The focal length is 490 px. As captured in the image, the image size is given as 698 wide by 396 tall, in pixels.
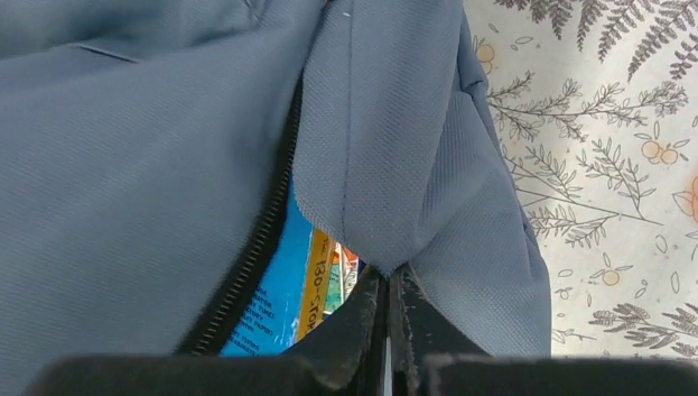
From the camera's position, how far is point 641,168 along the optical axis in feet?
0.83

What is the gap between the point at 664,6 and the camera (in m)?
0.24

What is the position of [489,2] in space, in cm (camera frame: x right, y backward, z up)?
(7.8, -26.3, 10.8)

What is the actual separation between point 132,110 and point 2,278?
6.1cm

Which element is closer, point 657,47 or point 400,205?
point 400,205

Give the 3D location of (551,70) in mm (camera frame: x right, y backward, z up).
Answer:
(112, -259, 71)

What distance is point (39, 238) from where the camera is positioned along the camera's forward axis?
14.9 cm

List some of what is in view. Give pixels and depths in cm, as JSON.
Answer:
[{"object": "zipper", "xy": [248, 259], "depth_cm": 16.8}]

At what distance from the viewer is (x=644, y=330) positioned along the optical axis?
271 millimetres

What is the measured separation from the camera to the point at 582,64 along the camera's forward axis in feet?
0.83

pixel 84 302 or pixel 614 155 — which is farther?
pixel 614 155

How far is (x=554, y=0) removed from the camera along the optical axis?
0.25 m

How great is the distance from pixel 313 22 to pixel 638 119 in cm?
19.2

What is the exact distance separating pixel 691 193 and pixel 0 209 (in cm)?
30.6

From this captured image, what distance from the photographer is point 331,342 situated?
0.08 metres

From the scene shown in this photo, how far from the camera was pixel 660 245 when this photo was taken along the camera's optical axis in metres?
0.26

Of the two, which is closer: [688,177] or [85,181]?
[85,181]

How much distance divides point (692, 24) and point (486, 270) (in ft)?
0.62
